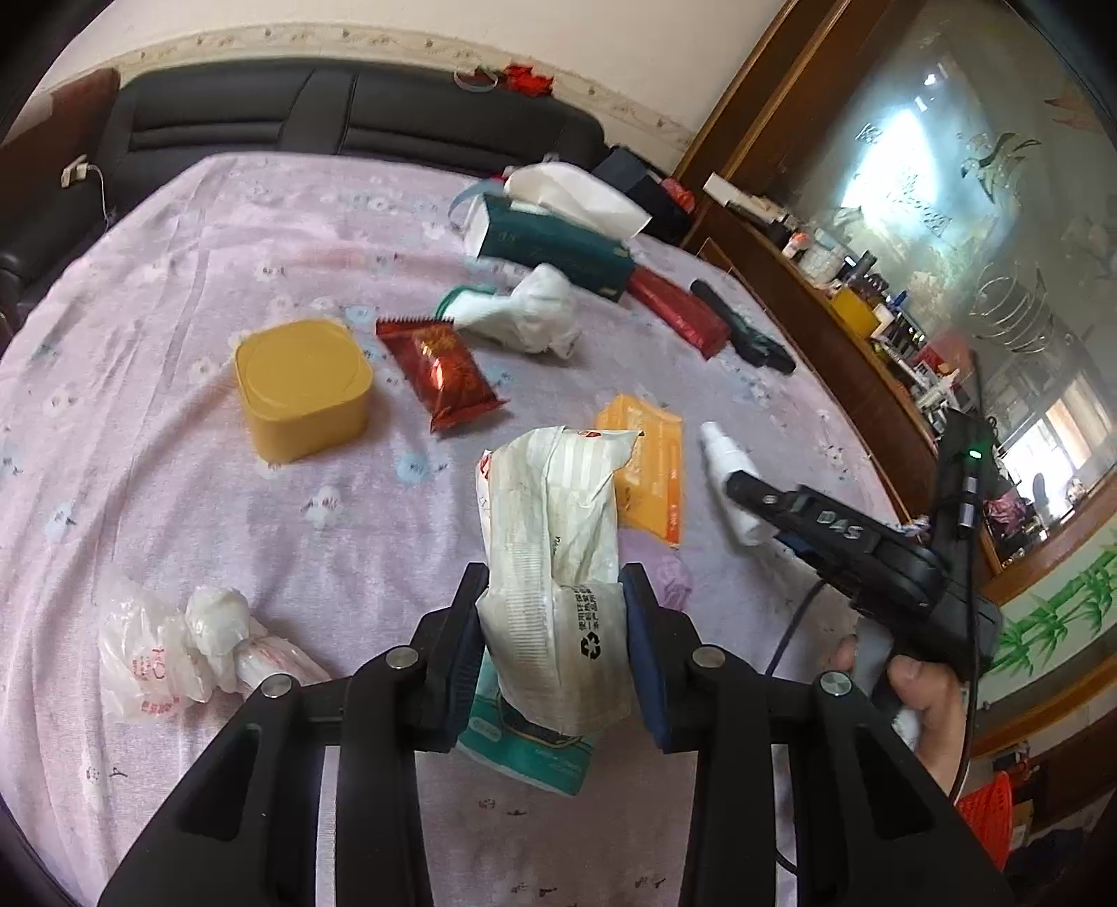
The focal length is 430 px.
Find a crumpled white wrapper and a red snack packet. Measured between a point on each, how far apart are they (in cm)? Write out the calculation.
Crumpled white wrapper: pixel (558, 558), depth ≈ 10.4 cm
Red snack packet: pixel (442, 369), depth ≈ 21.4 cm
Gap in the image plane ≈ 9.4 cm
Depth gap = 21.4 − 10.4 = 11.0 cm
Straight-line distance = √(gap in the image plane² + depth gap²) = √(9.4² + 11.0²) = 14.5 cm
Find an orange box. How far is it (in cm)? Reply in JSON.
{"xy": [645, 460], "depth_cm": 24.3}
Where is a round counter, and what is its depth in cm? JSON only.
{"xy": [209, 488], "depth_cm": 14.7}
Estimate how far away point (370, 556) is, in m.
0.17
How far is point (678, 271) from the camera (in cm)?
56.4
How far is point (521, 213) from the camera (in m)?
0.33
